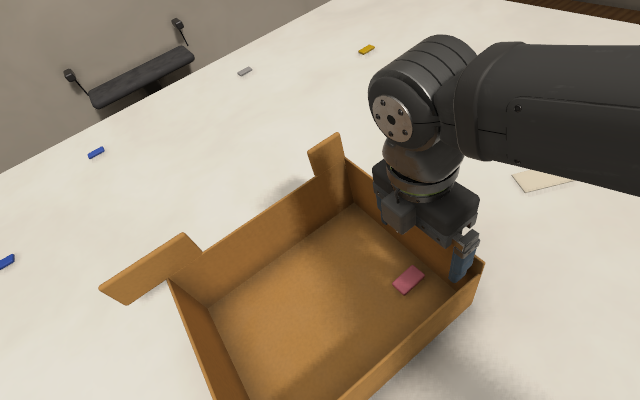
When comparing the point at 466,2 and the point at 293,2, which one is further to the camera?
the point at 293,2

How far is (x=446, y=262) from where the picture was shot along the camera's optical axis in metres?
0.437

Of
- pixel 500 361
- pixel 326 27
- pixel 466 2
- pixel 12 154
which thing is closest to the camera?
pixel 500 361

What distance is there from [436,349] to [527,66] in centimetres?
37.1

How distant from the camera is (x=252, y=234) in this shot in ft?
1.635

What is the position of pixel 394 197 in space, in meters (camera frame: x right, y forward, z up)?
(0.079, 0.344, 0.003)

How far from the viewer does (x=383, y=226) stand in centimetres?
55.4

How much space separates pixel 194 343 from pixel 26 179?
911 millimetres

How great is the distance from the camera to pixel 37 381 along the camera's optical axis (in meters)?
0.524

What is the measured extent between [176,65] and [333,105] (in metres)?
1.315

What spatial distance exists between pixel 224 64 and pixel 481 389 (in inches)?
44.85

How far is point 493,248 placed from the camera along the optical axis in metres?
0.498

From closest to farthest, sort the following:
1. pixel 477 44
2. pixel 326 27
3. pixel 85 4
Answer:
pixel 477 44 < pixel 326 27 < pixel 85 4

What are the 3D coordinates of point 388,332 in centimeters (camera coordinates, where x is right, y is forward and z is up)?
(9.5, 45.0, -18.3)

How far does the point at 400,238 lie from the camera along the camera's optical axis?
522 mm

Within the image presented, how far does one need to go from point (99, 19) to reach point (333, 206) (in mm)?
1760

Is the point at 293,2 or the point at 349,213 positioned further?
the point at 293,2

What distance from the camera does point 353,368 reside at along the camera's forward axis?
0.431m

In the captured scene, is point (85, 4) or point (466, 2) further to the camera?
point (85, 4)

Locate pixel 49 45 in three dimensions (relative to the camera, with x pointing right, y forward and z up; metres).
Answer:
(-1.290, 1.552, 0.737)

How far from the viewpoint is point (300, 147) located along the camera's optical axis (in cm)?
75.2

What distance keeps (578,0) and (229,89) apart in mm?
2576

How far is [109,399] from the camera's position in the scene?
48.1 cm
